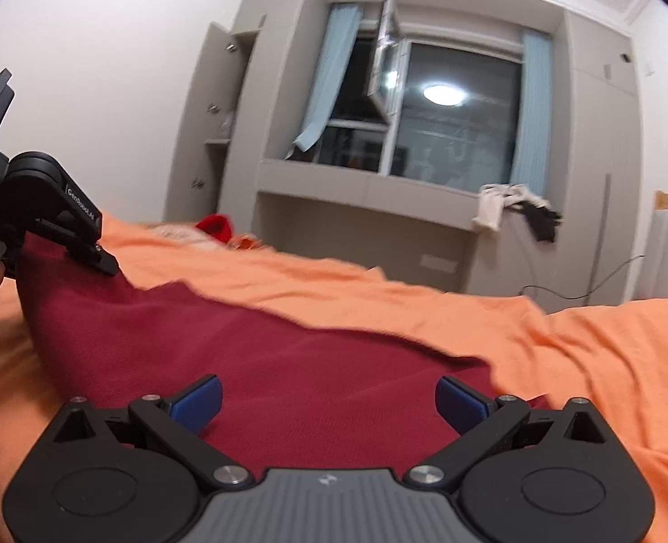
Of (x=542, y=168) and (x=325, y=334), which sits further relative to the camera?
(x=542, y=168)

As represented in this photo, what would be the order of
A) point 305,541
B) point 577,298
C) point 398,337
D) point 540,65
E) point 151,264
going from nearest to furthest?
point 305,541 < point 398,337 < point 151,264 < point 577,298 < point 540,65

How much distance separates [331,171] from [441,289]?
3.674ft

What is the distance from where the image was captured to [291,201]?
255.4 centimetres

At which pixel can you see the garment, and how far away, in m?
(235, 336), 0.291 m

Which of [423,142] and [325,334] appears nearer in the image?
[325,334]

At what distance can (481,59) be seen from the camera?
7.652ft

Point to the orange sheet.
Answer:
[572,344]

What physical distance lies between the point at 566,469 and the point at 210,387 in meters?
0.116

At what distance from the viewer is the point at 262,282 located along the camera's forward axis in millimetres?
575

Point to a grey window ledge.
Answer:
(370, 195)

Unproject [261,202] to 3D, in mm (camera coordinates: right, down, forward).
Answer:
(-487, -471, 2193)

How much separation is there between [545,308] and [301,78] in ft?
7.446

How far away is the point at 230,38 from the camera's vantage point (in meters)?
2.085

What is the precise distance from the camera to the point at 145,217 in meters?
1.936

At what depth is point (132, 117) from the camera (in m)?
1.615

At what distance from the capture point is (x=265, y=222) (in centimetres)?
230.5

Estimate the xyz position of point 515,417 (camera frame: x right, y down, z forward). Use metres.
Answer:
(0.050, 0.038, 0.075)

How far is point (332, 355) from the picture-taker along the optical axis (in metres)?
0.284

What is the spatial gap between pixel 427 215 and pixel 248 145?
1.245 metres

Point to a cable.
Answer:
[563,297]
